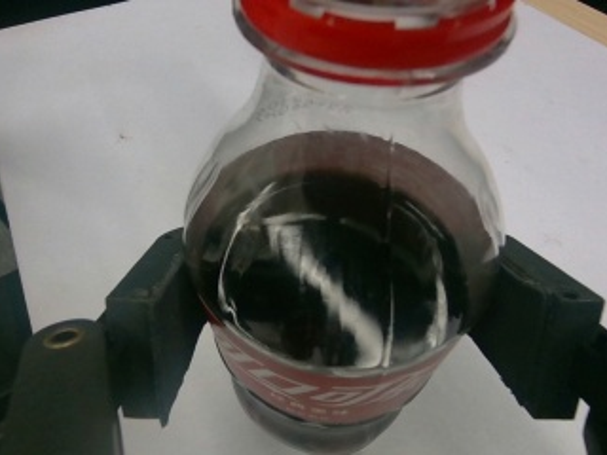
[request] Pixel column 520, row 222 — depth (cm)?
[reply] approx. 25.0cm
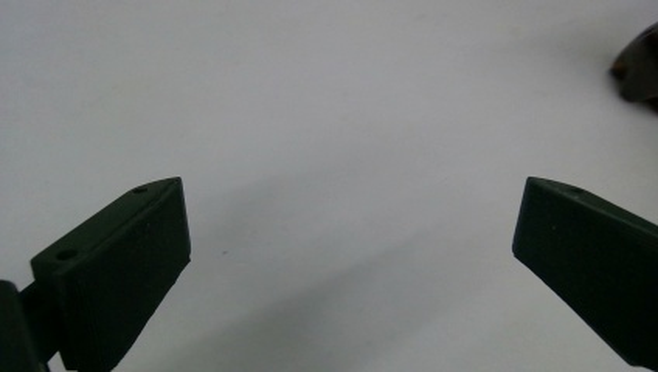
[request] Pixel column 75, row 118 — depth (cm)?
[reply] approx. 17.6cm
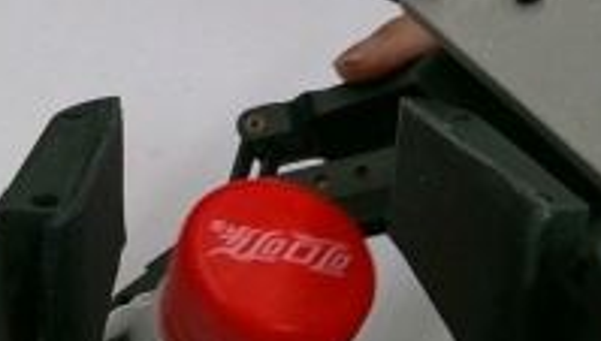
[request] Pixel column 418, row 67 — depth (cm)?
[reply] approx. 16.6cm
